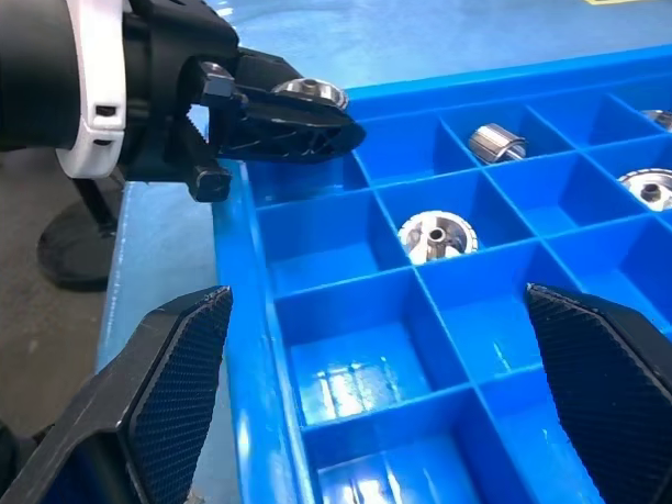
Question: How far off is the spot at <468, 104> from whoever took this picture? Give it in inches. A rough figure will do.
Answer: 10

Question: Relative to the camera, is the spot at <208, 82> nearer than the spot at <421, 267>? (yes/no)
Answer: Yes.

Question: Compute the norm of the vector from the spot at <468, 104> to the spot at <132, 384>. Give it in inches. A rough figure will do.
Answer: 9

Question: What's the depth of the spot at <322, 367> in this frame? Give it in inches. A rough figure will do.
Answer: 7

Question: Which sits further from the lens, the spot at <132, 384> or the spot at <327, 436>?
Answer: spot at <327, 436>

Question: What distance separates the spot at <165, 395> from the camera? Give it in inches. A rough figure will do.
Answer: 3

